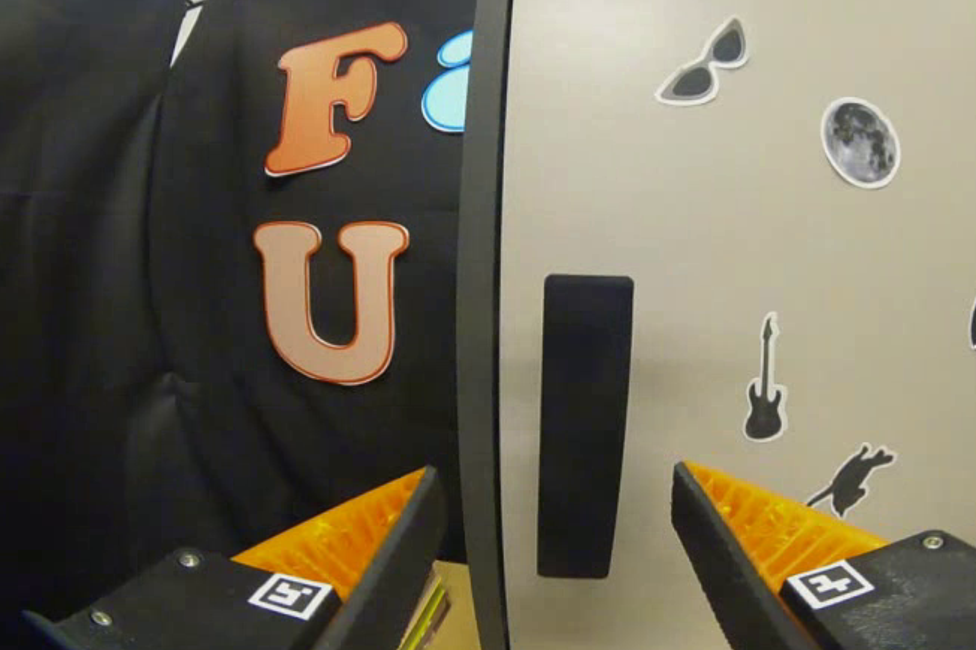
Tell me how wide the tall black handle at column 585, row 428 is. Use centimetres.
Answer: About 3.1 cm, judging by the image.
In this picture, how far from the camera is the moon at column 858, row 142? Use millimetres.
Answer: Roughly 181 mm.
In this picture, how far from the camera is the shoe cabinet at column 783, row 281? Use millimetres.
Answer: 182 mm from the camera.
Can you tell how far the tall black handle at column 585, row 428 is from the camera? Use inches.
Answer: 6.7 in from the camera.
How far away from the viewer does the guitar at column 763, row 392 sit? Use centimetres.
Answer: Close to 18.3 cm.
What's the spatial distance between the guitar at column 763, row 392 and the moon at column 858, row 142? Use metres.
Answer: Close to 0.132 m.
